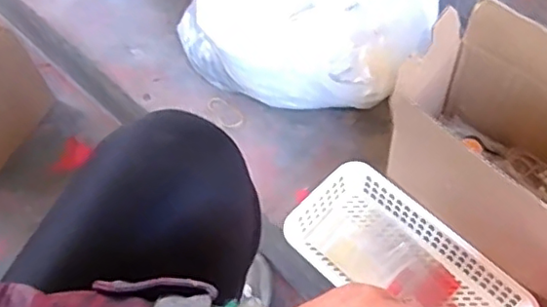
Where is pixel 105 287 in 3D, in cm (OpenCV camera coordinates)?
(-9.5, 7.7, 35.7)

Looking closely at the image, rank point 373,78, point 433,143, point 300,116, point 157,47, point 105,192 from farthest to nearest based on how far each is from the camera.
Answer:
point 157,47
point 300,116
point 373,78
point 433,143
point 105,192

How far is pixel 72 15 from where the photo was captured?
0.92 meters

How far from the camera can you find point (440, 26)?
572mm

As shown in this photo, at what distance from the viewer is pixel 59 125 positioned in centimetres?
107.3

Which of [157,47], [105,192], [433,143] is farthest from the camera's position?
[157,47]

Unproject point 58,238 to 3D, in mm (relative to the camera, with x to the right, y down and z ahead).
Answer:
(-153, 61, 450)

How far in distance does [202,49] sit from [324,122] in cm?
18.3

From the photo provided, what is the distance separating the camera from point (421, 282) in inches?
26.03

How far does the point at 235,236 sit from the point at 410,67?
8.73 inches

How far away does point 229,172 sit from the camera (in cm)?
47.8

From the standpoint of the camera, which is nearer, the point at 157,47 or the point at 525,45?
the point at 525,45

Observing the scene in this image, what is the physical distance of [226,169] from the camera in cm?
47.5

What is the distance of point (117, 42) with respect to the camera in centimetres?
90.2

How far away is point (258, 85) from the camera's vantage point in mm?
724

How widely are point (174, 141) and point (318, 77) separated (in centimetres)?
27.7

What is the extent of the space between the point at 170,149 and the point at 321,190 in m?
0.27

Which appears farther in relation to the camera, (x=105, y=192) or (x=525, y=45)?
(x=525, y=45)

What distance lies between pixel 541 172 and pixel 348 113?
24.9 cm

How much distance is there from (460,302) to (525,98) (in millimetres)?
231

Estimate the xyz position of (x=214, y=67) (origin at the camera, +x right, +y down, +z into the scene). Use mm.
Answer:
(-76, -111, 795)

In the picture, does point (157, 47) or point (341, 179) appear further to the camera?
point (157, 47)

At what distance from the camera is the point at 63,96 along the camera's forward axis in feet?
3.62
